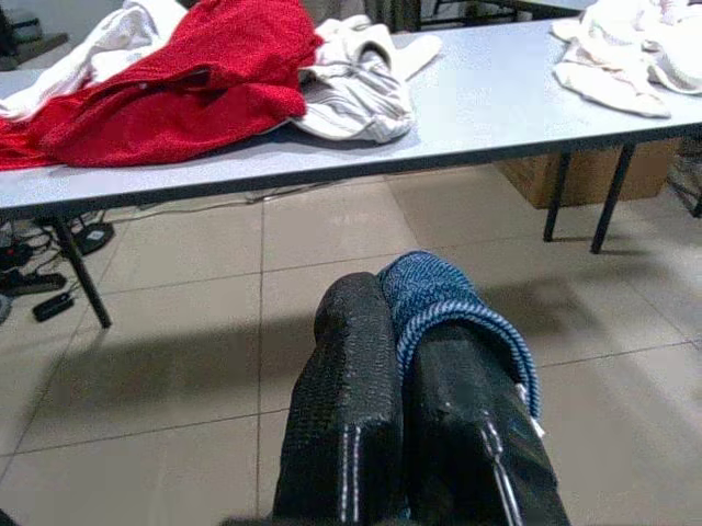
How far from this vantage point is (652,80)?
58.9 cm

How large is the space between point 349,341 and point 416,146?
1.382 ft

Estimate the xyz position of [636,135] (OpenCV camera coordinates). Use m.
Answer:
(0.300, -0.139, 0.476)

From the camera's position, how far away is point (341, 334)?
6.8cm

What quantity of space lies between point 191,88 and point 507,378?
1.602 ft

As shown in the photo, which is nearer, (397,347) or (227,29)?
(397,347)

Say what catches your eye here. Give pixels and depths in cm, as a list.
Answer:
- blue cloth (438,296): 7.5 cm

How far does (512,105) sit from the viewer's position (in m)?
0.55

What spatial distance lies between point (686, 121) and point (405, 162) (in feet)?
1.05

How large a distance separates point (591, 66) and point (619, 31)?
0.244 feet

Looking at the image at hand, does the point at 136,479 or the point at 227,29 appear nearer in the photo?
the point at 227,29

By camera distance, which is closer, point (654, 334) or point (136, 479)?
point (136, 479)

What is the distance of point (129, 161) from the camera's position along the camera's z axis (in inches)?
17.66

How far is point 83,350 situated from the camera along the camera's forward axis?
115.5 cm

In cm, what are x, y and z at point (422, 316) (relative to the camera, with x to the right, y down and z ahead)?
(1.0, 0.8, 6.9)

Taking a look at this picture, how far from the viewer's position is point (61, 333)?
3.947ft

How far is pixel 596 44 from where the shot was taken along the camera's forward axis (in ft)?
2.06

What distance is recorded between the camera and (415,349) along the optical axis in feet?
0.22
